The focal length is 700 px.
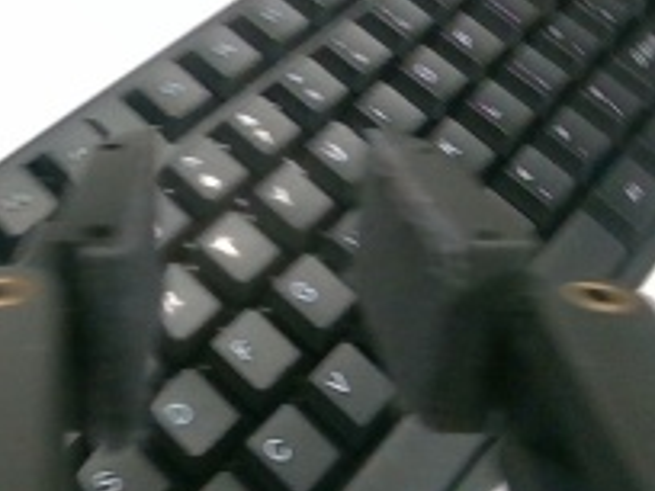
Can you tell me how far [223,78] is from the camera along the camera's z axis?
174 mm

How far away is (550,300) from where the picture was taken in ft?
0.27

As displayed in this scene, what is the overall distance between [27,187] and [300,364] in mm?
71

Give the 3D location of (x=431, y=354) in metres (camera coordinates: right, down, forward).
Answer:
(0.013, 0.014, 0.090)

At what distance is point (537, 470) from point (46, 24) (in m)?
0.18

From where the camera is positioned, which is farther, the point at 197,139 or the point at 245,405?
the point at 197,139

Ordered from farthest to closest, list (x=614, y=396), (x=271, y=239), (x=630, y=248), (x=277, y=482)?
(x=630, y=248)
(x=271, y=239)
(x=277, y=482)
(x=614, y=396)

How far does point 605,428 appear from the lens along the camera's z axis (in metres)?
0.07

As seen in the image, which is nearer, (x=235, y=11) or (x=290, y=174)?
(x=290, y=174)

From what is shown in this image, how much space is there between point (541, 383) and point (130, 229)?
49 mm

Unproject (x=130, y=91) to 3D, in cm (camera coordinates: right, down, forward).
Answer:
(-4.9, -3.8, 16.7)

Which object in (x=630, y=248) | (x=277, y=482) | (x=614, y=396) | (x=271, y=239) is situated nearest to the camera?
(x=614, y=396)

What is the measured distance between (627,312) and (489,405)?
0.80 inches

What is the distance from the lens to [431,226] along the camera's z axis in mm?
91

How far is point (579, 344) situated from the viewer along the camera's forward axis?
0.248 feet

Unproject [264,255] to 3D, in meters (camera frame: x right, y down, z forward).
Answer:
(-0.014, 0.002, 0.154)

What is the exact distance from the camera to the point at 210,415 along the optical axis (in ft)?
0.45

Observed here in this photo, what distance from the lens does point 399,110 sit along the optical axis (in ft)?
0.60

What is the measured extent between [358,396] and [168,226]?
5.5cm

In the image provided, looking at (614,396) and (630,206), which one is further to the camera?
(630,206)

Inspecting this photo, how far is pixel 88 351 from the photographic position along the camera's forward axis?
80mm

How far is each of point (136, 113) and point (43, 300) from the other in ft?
0.35

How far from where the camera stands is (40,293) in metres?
0.07
